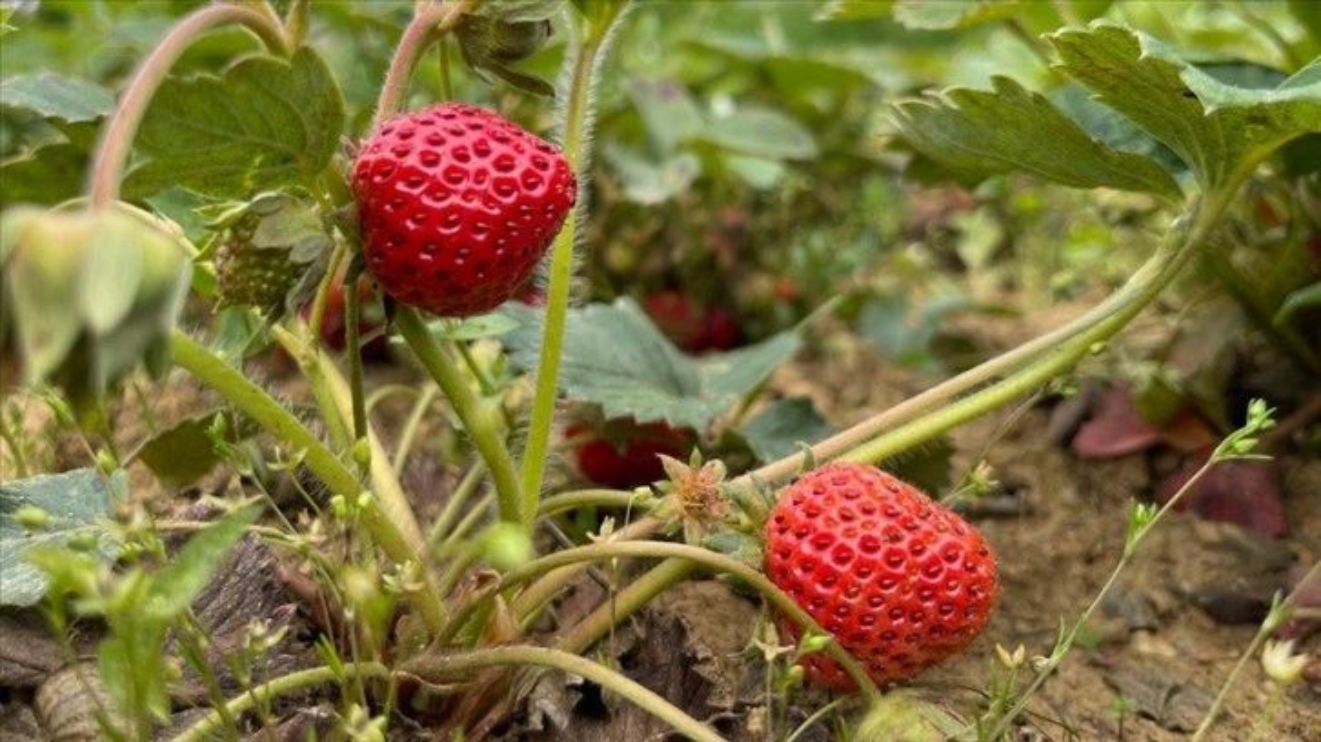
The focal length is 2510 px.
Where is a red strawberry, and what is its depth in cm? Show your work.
Position in the image: (457, 206)
Opposite edges: (363, 235), (572, 173)
Apparent span = sqrt((572 - 363)**2 + (235 - 173)**2) = 218 px
Real span ~ 2.8 cm
Depth = focal length * real span / apparent span = 2510 * 2.8 / 218 = 32.2 cm
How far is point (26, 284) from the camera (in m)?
0.268
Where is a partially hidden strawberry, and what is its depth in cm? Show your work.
Position in the image: (877, 571)
Opposite edges: (779, 499), (970, 641)
Apparent span = sqrt((970 - 779)**2 + (641 - 499)**2) = 238 px
Real span ~ 3.2 cm
Depth = focal length * real span / apparent span = 2510 * 3.2 / 238 = 33.7 cm
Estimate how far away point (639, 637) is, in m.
0.362
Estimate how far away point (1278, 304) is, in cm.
43.5
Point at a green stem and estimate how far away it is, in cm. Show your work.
Position in the image: (998, 364)
Opposite edges: (736, 484), (1220, 208)
Apparent span = sqrt((1220 - 736)**2 + (484 - 208)**2) = 557 px
Real span ~ 8.2 cm
Depth = focal length * real span / apparent span = 2510 * 8.2 / 557 = 37.0 cm
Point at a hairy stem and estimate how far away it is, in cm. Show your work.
Position in the image: (310, 455)
Opposite edges: (179, 331), (444, 622)
Apparent span = sqrt((444 - 179)**2 + (622 - 331)**2) = 394 px
Real span ~ 5.2 cm
Depth = focal length * real span / apparent span = 2510 * 5.2 / 394 = 33.1 cm
